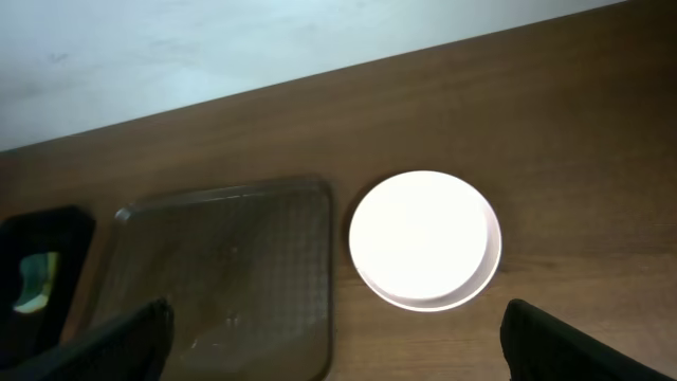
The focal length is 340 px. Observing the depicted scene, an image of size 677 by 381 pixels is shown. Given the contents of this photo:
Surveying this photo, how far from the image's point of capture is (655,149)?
1.447 ft

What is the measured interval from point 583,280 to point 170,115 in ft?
2.514

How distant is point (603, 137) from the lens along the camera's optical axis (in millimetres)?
466

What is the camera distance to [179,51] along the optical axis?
61.4 cm

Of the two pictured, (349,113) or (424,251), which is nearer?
(424,251)

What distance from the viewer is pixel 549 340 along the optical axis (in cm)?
7.4

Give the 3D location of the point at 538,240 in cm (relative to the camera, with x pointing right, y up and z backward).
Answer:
(25.3, -6.4, -42.4)

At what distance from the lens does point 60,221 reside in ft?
2.062

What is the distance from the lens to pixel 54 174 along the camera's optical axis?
73.7 centimetres

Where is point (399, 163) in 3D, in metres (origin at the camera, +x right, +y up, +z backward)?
(0.098, 0.039, -0.529)

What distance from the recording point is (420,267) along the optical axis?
44.0 centimetres

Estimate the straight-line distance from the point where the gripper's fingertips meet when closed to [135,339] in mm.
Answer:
49

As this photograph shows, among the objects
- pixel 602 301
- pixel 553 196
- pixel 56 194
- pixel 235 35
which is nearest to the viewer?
pixel 602 301

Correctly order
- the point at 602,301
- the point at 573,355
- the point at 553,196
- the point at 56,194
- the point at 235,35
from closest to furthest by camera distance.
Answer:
the point at 573,355
the point at 602,301
the point at 553,196
the point at 235,35
the point at 56,194

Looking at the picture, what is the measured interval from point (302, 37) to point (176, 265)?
0.437m

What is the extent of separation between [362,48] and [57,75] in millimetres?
580

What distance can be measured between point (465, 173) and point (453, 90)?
0.528 ft

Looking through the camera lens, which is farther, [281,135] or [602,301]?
[281,135]

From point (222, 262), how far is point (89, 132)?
0.526 meters

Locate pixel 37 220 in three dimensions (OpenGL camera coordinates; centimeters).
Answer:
(-56.1, -5.9, -63.9)

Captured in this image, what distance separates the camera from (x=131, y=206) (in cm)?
62.6

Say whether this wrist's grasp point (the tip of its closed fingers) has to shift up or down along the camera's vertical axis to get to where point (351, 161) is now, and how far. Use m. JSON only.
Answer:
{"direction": "up", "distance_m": 0.079}

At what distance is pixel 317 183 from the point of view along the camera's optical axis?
1.788ft

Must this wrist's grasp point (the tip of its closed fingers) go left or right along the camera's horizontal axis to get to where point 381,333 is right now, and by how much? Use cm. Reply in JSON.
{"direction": "right", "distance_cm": 5.6}

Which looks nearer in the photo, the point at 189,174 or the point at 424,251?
the point at 424,251

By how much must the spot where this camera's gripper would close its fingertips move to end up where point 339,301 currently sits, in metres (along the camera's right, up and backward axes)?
(0.005, -0.112, -0.355)

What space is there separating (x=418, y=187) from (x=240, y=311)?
0.993ft
